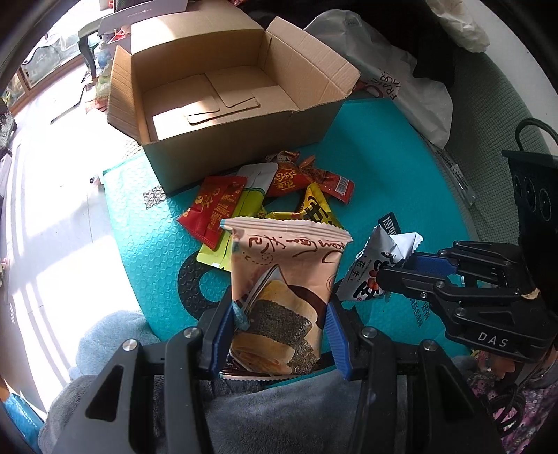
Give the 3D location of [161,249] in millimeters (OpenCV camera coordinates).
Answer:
(-122, 14, 200)

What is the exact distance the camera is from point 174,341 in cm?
6.7

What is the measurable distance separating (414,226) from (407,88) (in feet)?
1.156

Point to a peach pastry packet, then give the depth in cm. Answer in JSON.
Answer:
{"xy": [279, 290], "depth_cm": 9.8}

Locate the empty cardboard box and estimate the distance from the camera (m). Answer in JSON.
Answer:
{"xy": [223, 94], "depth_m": 0.273}

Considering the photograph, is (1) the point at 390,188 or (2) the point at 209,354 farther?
(1) the point at 390,188

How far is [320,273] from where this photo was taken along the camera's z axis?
0.325 ft

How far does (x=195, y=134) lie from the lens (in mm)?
154

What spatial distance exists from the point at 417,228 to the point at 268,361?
30.8 centimetres

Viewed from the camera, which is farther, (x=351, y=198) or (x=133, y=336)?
(x=351, y=198)

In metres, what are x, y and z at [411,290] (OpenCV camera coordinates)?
(0.085, 0.035, 0.115)

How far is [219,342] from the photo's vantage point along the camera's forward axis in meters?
0.073

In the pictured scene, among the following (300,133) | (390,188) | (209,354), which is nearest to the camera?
(209,354)

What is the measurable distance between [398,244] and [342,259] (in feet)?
0.372

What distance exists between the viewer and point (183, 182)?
213 millimetres

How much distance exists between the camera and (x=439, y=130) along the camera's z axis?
0.370 metres

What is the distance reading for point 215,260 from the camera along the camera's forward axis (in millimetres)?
198

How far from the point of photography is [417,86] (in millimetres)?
334

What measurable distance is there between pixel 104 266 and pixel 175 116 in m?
0.219
